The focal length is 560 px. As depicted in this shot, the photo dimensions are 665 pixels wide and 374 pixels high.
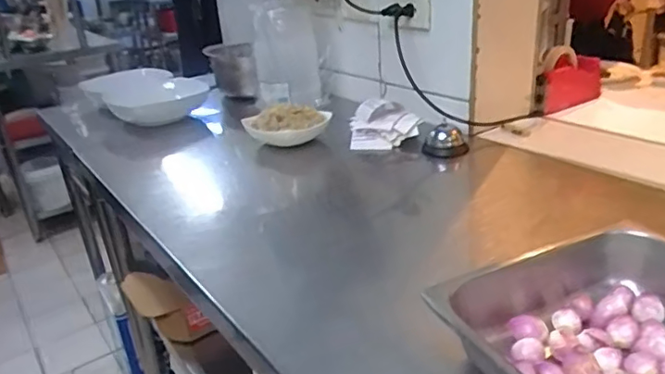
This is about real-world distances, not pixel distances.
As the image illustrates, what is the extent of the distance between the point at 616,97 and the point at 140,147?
111.1 centimetres

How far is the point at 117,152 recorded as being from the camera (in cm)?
119.6

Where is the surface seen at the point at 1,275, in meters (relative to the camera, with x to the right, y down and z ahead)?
(-1.489, 0.398, 2.499)

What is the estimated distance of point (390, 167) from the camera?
3.713 ft

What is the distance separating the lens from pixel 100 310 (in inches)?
86.16

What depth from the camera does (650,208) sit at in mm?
770

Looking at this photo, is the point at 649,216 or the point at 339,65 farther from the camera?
the point at 339,65

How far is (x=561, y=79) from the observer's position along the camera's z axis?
125.7cm

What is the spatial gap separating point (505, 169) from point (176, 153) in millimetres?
644

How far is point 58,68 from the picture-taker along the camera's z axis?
8.559ft

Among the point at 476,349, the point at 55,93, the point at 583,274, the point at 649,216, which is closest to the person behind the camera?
the point at 476,349

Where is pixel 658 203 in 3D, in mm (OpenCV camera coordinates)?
(455, 23, 777)

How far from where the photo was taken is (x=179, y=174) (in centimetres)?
117.3

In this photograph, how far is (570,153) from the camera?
102.9cm

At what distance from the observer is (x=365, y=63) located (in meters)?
1.325

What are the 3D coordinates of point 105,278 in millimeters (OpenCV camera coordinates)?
(-699, 280, 1708)

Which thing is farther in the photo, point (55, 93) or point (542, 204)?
point (55, 93)

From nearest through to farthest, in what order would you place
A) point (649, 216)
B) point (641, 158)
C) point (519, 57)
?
1. point (649, 216)
2. point (641, 158)
3. point (519, 57)

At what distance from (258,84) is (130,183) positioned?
0.391 metres

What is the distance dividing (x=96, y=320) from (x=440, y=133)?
170.0cm

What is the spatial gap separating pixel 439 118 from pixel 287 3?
465mm

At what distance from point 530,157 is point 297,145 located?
1.450ft

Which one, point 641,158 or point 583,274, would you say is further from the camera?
point 641,158
